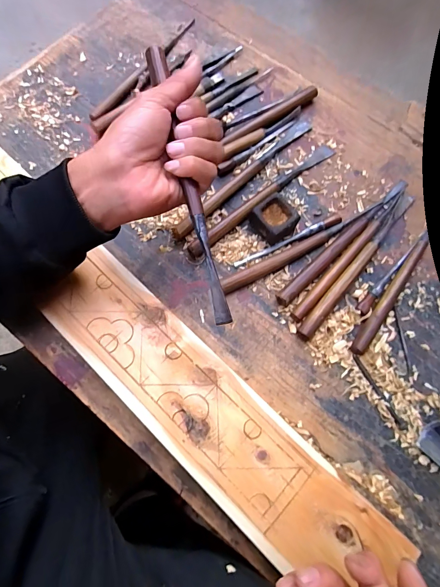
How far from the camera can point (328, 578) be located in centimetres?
21.3

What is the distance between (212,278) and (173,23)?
499 millimetres

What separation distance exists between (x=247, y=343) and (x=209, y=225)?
0.521 feet

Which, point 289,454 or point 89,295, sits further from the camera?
point 89,295

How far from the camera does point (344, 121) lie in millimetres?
486

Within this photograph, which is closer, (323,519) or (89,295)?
(323,519)

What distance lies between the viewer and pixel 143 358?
343 millimetres

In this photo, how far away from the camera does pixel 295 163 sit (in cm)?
46.2

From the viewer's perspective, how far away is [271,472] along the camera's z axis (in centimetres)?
31.3

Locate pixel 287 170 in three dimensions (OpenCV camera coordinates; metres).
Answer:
(0.094, -0.169, 0.456)

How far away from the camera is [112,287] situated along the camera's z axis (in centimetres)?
36.7

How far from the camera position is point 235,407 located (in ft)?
1.09

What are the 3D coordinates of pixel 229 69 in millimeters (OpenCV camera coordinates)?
(15, -348, 511)

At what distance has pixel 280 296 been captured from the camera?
38.2cm

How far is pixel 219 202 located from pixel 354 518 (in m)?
0.37

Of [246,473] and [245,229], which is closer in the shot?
[246,473]

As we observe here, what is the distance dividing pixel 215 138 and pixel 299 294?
201 mm

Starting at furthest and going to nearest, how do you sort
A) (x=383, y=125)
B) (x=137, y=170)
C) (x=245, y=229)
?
(x=383, y=125) → (x=245, y=229) → (x=137, y=170)

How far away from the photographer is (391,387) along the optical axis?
368 mm

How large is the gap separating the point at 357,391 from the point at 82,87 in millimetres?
574

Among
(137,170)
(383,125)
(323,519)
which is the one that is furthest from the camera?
(383,125)

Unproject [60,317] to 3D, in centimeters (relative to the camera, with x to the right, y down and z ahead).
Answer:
(-17.4, 2.6, 35.7)

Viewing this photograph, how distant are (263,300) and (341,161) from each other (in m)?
0.23
